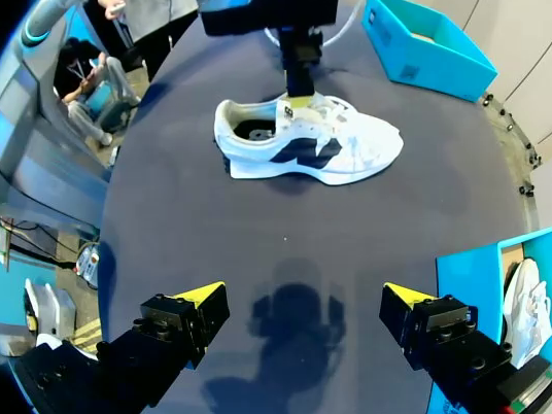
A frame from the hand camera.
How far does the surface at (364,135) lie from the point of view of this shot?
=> It's about 28 centimeters away.
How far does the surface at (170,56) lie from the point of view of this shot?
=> It's about 52 centimeters away.
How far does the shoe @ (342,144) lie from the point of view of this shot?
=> It's about 28 centimeters away.
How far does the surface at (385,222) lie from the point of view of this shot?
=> It's about 31 centimeters away.
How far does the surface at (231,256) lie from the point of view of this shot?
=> It's about 31 centimeters away.
